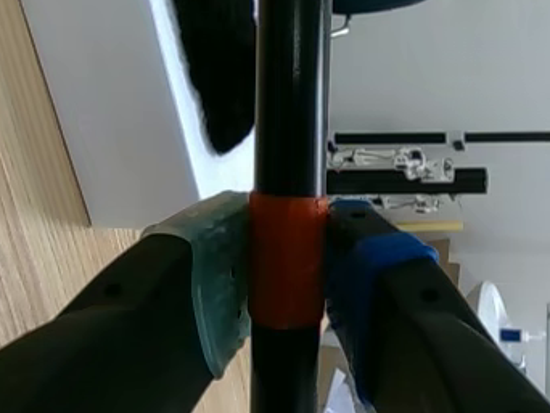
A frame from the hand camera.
[request] Let me know the depth of the black charging rod near [295, 15].
[reply] 10.8 cm.
[request] Which sits further from the lens, pixel [534, 246] or pixel [301, 339]?
[reply] Pixel [534, 246].
[request] If I'm looking through this camera, how far away is pixel [481, 63]?
[reply] 178.2 cm.
[request] How far off is pixel [486, 82] from whoever took this picture?
[reply] 182.8 cm.
[request] What's the range from the camera to pixel [240, 397]?
[reply] 54.6 cm.
[request] Estimate the camera's range to pixel [274, 49].
[reply] 11.0 cm.
[request] Quick one: depth of pixel [359, 233]?
[reply] 10.8 cm.
[request] So how far is the black charging rod near [295, 15] from pixel [534, 246]?
[reply] 252.8 cm.
